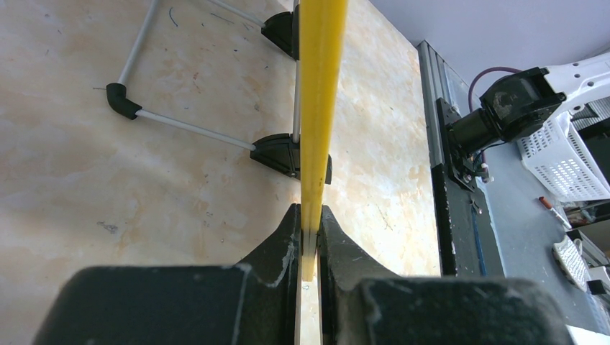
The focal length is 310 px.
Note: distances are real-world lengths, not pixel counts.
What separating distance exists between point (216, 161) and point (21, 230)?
0.11 meters

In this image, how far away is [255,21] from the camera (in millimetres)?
327

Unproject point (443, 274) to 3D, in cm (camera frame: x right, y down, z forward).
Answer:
(15.4, 11.7, 35.7)

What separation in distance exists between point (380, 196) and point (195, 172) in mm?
202

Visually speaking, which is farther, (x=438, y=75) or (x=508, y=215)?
(x=438, y=75)

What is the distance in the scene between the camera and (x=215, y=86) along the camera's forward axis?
25.5cm

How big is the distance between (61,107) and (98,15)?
0.08 meters

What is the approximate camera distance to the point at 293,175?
0.860ft

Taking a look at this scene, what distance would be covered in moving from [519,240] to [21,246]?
0.64 m

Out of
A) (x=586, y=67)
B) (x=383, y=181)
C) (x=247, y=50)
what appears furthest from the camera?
(x=586, y=67)

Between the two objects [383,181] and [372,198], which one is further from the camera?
[383,181]

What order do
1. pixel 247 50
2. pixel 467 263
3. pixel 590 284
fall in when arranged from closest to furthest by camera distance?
pixel 247 50 < pixel 467 263 < pixel 590 284

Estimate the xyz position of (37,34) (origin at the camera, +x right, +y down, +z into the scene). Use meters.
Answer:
(-0.163, -0.083, 0.184)

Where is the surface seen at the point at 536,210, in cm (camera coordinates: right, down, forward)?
(50.3, 8.5, 68.3)

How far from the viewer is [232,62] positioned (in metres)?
0.28

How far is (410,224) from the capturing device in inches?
13.76

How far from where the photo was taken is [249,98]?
27.4 centimetres

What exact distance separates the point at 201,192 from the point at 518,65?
844 mm

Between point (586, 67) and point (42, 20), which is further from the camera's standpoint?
point (586, 67)

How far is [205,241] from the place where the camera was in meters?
0.19

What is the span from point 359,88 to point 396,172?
12.4 cm

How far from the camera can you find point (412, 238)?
340 millimetres

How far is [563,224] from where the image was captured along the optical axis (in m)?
0.78
